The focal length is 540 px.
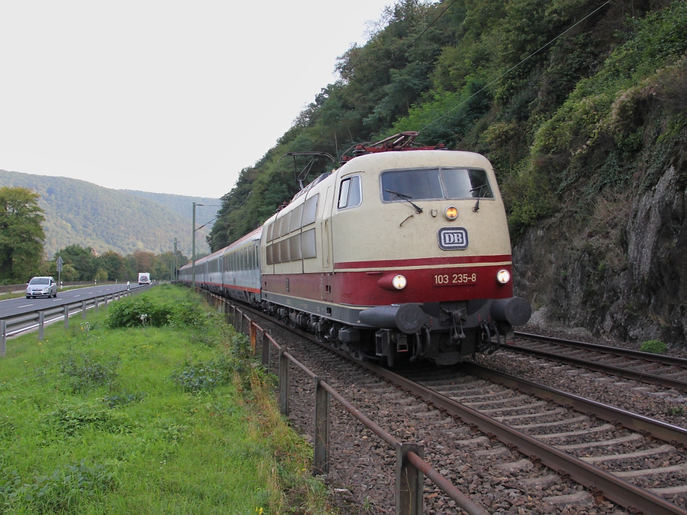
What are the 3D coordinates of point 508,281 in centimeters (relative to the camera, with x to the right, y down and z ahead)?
(250, 36, 808)

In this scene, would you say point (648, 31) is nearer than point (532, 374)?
No

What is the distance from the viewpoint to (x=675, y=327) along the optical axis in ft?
32.7

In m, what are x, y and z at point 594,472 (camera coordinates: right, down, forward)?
(1.89, 1.62, 4.01)

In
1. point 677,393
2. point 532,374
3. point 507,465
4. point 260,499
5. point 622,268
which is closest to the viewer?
point 260,499

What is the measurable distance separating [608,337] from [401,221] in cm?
665

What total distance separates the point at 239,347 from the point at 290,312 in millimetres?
3358

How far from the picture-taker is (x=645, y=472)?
4.34 m

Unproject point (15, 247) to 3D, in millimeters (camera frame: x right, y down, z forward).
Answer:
(-37799, -1150, 62626)

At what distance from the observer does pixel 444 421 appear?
6010 millimetres

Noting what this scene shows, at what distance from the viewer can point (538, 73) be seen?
67.7ft

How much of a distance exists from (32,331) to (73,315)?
17.7ft

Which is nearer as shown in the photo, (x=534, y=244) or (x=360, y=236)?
(x=360, y=236)

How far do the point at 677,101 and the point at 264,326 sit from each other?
12.4m

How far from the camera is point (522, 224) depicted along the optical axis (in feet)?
54.3

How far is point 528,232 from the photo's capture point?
639 inches

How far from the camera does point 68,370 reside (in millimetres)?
8375

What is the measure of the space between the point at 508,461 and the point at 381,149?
600cm

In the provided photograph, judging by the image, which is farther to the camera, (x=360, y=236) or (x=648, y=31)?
(x=648, y=31)

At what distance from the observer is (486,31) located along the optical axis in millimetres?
28520

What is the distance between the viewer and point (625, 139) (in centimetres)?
1315

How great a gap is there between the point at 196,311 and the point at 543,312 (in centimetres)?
1075

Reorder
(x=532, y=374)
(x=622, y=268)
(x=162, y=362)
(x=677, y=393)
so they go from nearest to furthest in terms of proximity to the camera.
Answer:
(x=677, y=393), (x=532, y=374), (x=162, y=362), (x=622, y=268)
